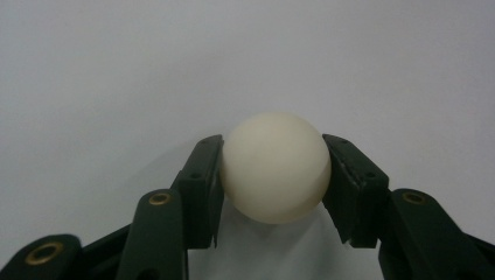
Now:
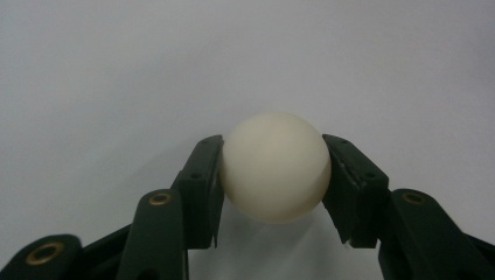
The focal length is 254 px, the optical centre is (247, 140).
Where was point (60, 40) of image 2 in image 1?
[29, 81]
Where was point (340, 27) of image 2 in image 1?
[355, 72]
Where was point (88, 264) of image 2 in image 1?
on the gripper
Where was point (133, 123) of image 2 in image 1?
[101, 192]
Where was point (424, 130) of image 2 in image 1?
[458, 209]
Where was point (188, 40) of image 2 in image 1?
[179, 84]
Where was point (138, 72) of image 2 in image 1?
[115, 125]
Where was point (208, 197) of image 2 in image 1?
on the gripper
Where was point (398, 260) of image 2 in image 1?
on the gripper
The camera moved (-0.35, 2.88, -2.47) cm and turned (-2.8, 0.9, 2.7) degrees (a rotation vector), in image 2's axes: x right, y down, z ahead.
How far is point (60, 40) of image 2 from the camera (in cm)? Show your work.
Same point in image 1: (29, 81)
Lens distortion: small
Without the rotation = (29, 81) rotated by (2.8, -0.9, -2.7) degrees = (16, 78)
Disparity in x = 16 − 60 = -44 px
Pixels from centre = 16 − 247 = -231 px
Depth = (focal length × move right − pixels from centre × move ahead) ÷ disparity = (254 × (-0.35) − (-231) × (-2.47)) ÷ (-44) = (-88.9 − 570.57) ÷ (-44) = -659.47 ÷ (-44) = 15.0 cm
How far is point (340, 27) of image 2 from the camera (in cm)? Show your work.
Same point in image 1: (355, 72)
Lens distortion: small
Without the rotation = (355, 72) rotated by (2.8, -0.9, -2.7) degrees = (348, 54)
Disparity in y = 54 − 27 = 27 px
Pixels from centre = 54 − 140 = -86 px
Depth = (focal length × move down − pixels from centre × move ahead) ÷ disparity = (254 × 2.88 − (-86) × (-2.47)) ÷ 27 = (731.52 − 212.42) ÷ 27 = 519.1 ÷ 27 = 19.2 cm
